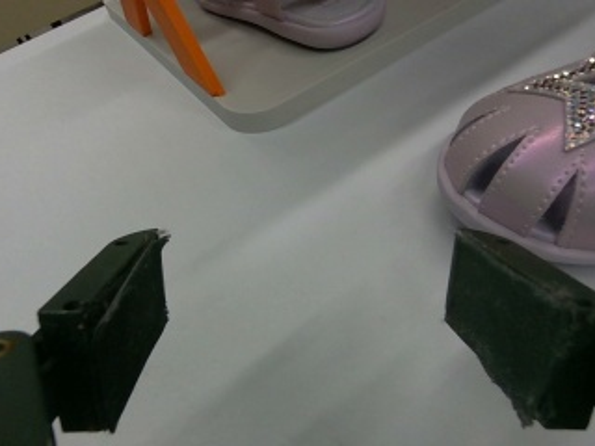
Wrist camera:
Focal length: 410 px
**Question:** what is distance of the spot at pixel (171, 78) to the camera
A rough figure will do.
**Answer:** I'd estimate 25 cm.

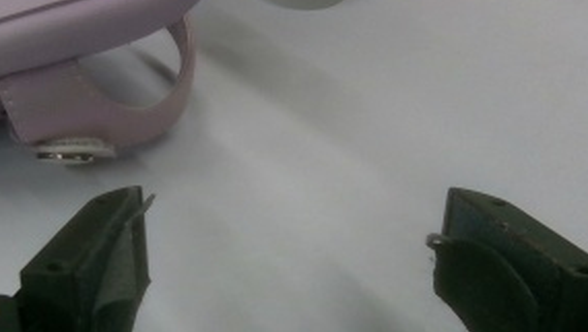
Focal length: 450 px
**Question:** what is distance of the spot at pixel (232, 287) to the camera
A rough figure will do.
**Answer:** I'd estimate 13 cm.

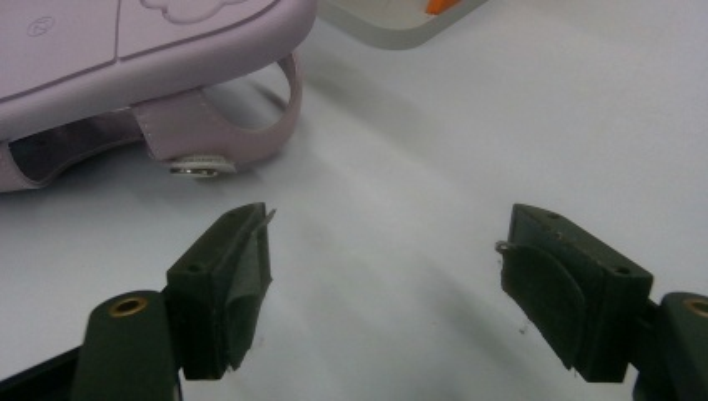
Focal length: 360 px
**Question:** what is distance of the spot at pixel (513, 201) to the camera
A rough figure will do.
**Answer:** I'd estimate 15 cm.

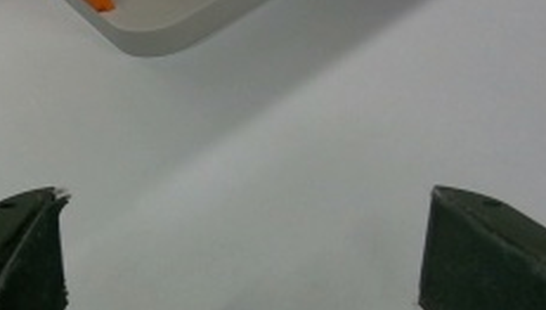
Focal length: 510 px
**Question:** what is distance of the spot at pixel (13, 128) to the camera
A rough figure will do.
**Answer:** I'd estimate 18 cm.

